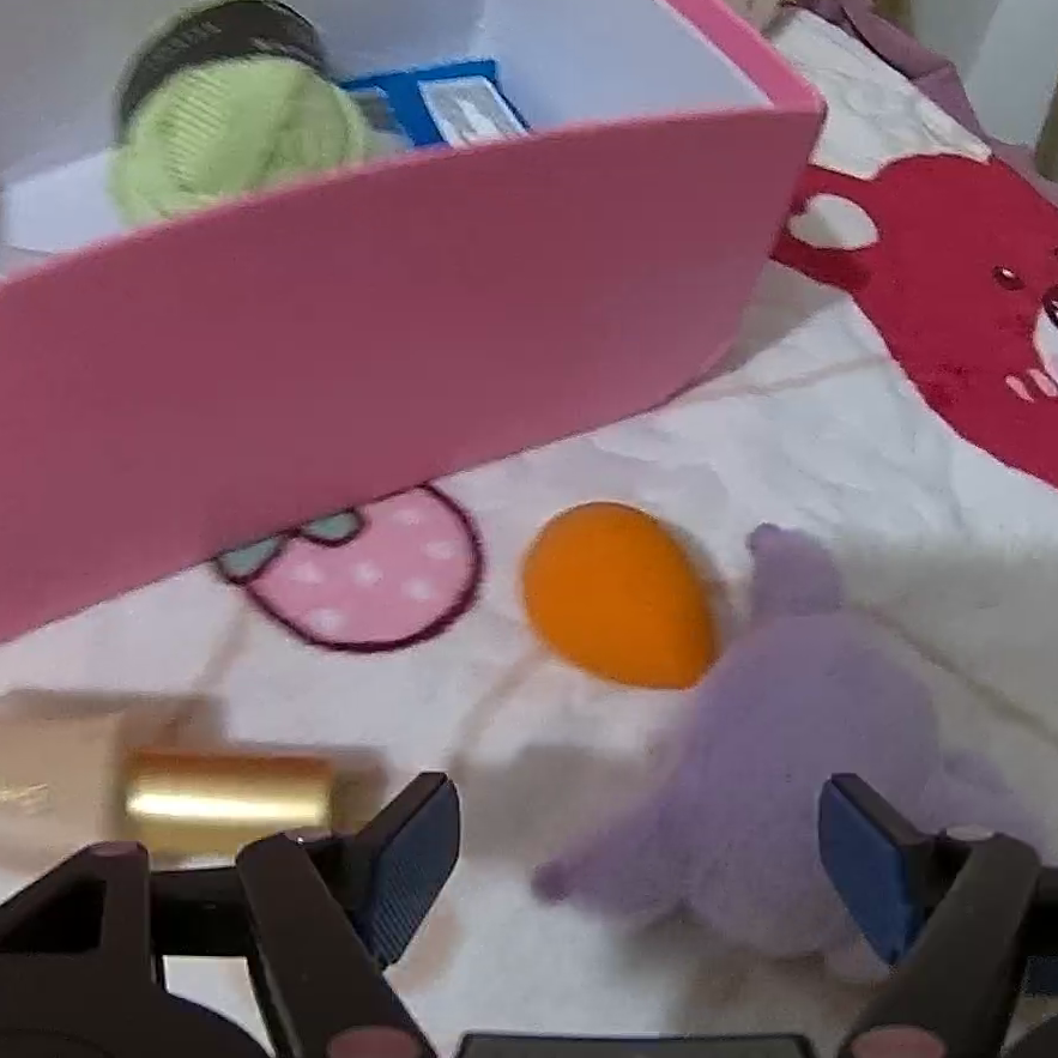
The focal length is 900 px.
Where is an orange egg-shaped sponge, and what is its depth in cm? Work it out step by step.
Pixel: (616, 599)
Edge pixels: (586, 675), (663, 522)
Span in pixels = √((663 − 586)² + (675 − 522)²) = 171 px
Actual span ≈ 4.2 cm
Depth = focal length × actual span / span in pixels = 900 × 4.2 / 171 = 22.1 cm
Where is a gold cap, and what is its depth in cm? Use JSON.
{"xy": [234, 792], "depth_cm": 18.2}
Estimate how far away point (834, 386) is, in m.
0.294
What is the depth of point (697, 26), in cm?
21.7
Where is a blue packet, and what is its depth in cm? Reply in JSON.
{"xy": [442, 102], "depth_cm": 30.9}
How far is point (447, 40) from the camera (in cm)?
33.1
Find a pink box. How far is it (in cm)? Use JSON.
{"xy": [239, 360], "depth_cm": 17.0}
